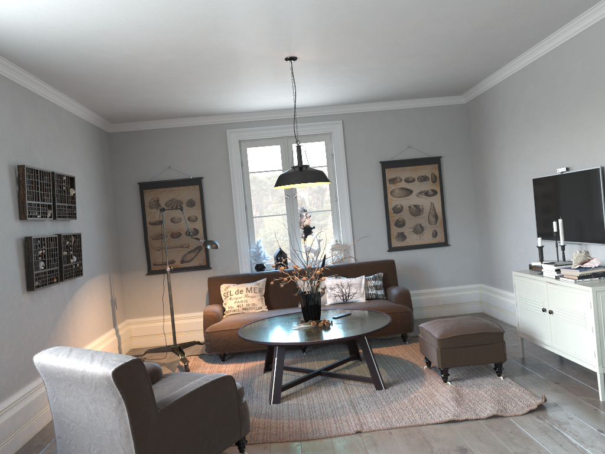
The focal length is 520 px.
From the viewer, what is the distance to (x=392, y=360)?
4.80 m

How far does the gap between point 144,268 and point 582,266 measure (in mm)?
4776

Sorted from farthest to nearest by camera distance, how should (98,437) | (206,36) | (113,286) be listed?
(113,286), (206,36), (98,437)

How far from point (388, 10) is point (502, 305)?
3813 mm

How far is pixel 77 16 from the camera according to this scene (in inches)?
126

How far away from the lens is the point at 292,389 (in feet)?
13.9

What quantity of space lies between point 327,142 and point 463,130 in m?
1.74

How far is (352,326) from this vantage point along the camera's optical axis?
13.8 ft

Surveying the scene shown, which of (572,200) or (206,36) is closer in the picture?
(206,36)

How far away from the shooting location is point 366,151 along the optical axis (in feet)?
21.6

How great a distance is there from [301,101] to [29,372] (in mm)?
3887

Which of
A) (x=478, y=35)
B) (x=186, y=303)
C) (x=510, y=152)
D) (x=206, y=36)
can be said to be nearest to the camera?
(x=206, y=36)

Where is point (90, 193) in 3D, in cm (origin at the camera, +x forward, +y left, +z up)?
(556, 225, 32)

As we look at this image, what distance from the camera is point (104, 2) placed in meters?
3.04

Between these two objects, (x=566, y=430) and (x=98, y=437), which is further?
(x=566, y=430)

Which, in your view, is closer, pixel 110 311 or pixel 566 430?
pixel 566 430

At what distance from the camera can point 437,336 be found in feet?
13.2

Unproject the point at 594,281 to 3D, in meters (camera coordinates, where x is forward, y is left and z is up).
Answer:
(3.68, -2.05, -0.41)

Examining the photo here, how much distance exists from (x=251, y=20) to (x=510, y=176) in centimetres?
341

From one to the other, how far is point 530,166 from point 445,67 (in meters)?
1.29

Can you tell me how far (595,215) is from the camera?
4.12m

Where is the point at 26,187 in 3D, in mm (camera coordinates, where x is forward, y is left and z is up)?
(3966, 2091, 272)

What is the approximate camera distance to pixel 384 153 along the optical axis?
6589mm
